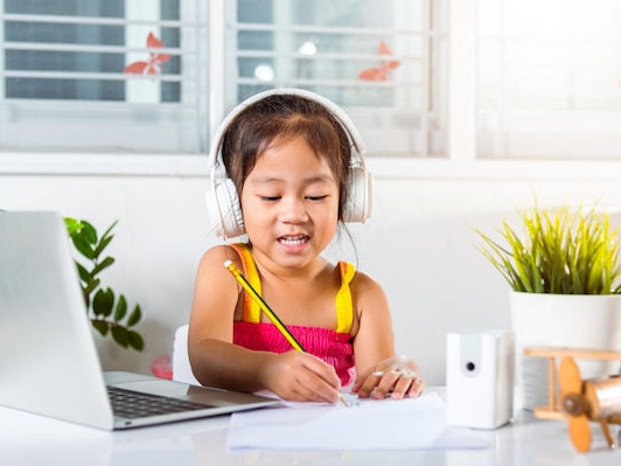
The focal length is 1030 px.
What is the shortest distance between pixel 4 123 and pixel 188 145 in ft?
1.56

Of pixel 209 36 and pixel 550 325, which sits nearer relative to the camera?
pixel 550 325

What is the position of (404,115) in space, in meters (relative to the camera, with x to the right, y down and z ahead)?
(0.26, -0.33, 2.89)

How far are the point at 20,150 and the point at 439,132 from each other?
1.14 meters

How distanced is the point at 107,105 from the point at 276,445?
195 centimetres

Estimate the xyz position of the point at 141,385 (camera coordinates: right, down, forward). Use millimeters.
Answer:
(-196, 177, 1192)

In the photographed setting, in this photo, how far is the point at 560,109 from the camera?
3.01m

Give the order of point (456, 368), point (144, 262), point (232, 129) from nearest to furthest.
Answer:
point (456, 368) < point (232, 129) < point (144, 262)

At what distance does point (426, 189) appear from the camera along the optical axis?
109 inches

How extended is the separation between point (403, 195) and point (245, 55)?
560mm

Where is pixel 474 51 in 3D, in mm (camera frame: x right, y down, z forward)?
(446, -492, 2810)

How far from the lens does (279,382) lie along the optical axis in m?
1.14

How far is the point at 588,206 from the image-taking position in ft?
9.28

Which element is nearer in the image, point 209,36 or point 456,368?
point 456,368

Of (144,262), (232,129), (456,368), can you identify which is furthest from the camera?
(144,262)

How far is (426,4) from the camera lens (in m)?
2.86

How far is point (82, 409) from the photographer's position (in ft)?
3.12

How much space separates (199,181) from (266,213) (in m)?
1.12

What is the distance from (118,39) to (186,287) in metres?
0.68

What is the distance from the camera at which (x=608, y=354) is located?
35.3 inches

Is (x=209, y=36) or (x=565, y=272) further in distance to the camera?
(x=209, y=36)

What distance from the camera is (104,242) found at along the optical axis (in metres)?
2.39

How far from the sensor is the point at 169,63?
108 inches
